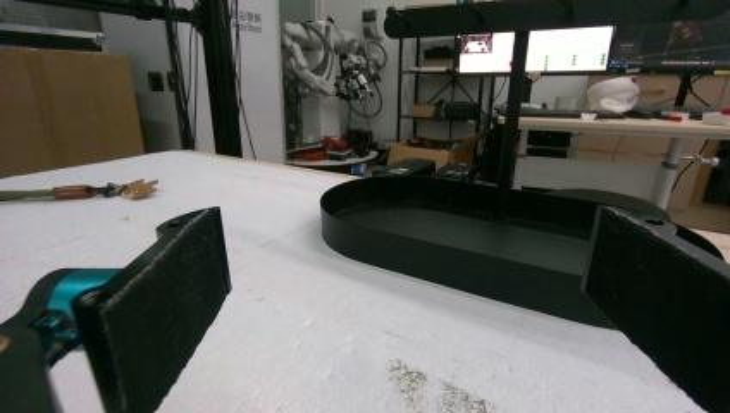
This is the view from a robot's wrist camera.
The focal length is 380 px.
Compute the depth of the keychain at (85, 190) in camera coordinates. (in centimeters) 43.6cm
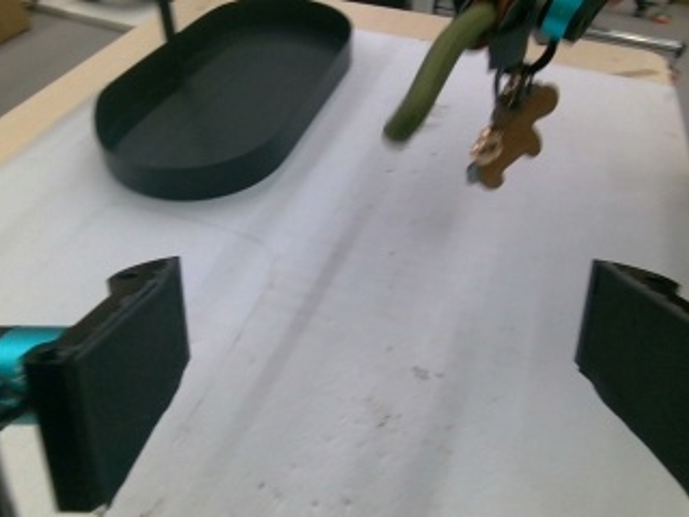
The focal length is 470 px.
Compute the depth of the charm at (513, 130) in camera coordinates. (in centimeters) 21.7cm
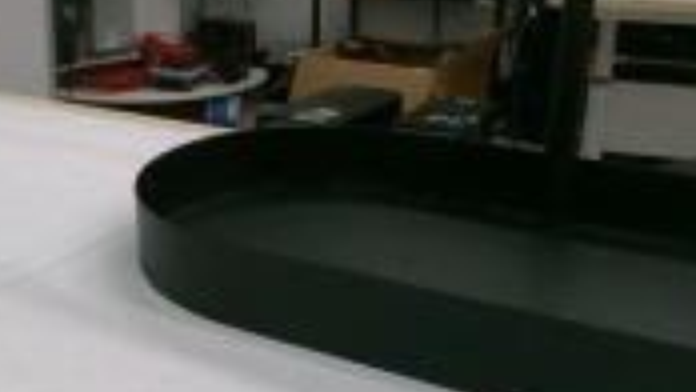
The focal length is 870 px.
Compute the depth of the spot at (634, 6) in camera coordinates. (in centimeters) 138.6cm
